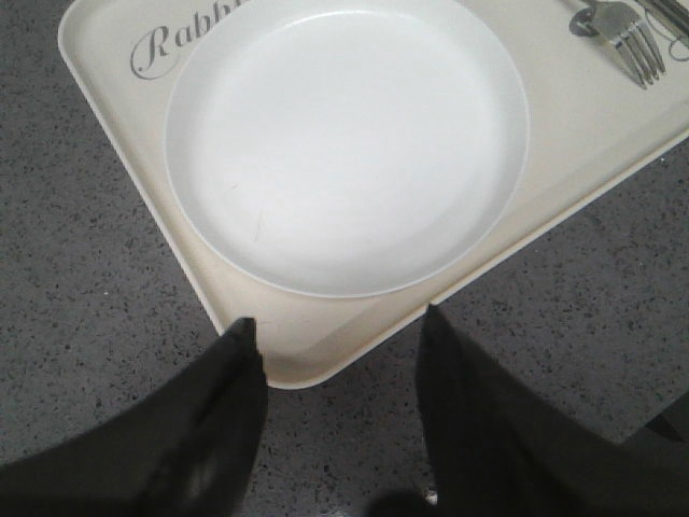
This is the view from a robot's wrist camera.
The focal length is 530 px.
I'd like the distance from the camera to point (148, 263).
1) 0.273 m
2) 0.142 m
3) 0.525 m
1

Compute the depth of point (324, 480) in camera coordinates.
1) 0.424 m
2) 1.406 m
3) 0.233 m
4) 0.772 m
3

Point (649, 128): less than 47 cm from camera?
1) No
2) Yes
2

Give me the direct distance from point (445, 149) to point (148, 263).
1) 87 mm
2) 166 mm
2

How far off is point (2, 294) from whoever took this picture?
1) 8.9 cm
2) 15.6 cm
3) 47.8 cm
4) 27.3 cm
4

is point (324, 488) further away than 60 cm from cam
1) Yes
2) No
2

